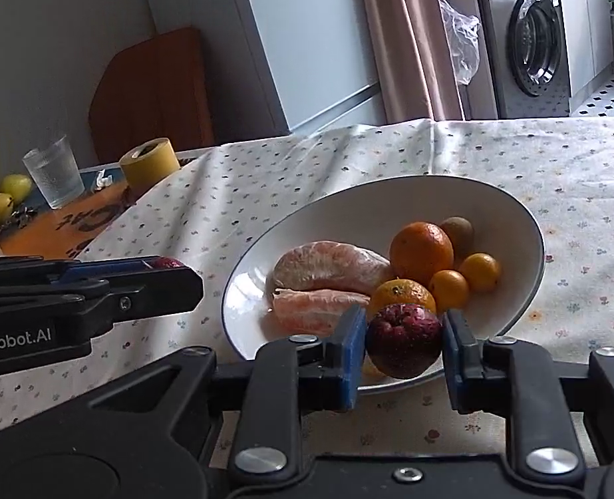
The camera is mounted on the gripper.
Operator: Estimate the distance that separates the surface at (505, 36) and the surface at (86, 120).
A: 10 feet
B: 3 feet
C: 7 feet
D: 5 feet
Robot: D
Operator: Taking 0.2 feet as the threshold, is the surface at (56, 325) beyond it from the camera?
A: Yes
B: No
Robot: A
Operator: Estimate the distance between the camera and the surface at (86, 120).
A: 4 feet
B: 7 feet
C: 3 feet
Robot: A
Operator: If you stretched a string from the surface at (418, 31) straight to the surface at (535, 189), how long would it be?
Robot: 3 feet
Operator: Distance from the surface at (336, 290) to the surface at (65, 91)?
A: 2 feet
B: 4 feet
Robot: B
Operator: Compute the depth of the surface at (65, 91) in camera coordinates.
A: 2 feet
B: 4 feet
Robot: B
Operator: How far away does the surface at (505, 36) sit from the point where this was shot?
A: 3 feet
B: 5 feet
Robot: B
Operator: Quick one: the surface at (336, 290) or the surface at (535, 189), which is farther out from the camera?
A: the surface at (535, 189)
B: the surface at (336, 290)
Robot: A
